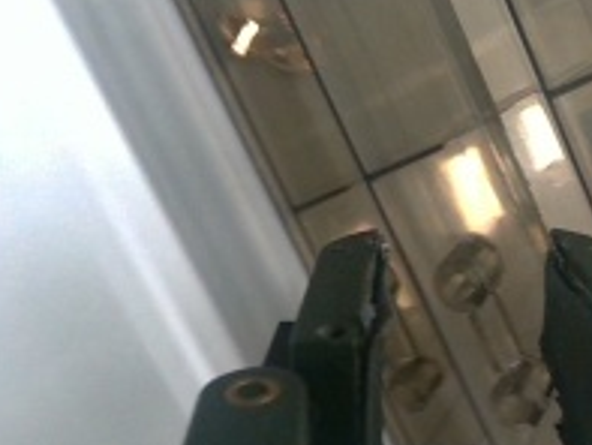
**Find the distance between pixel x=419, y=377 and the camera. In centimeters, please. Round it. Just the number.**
15

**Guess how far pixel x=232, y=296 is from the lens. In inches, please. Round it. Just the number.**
6

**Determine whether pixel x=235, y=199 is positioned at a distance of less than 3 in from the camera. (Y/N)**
N.

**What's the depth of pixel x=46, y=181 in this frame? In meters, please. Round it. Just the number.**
0.13

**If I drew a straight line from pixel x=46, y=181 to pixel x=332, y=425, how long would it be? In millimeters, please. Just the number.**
77

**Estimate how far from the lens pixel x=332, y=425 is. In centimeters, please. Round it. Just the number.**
7

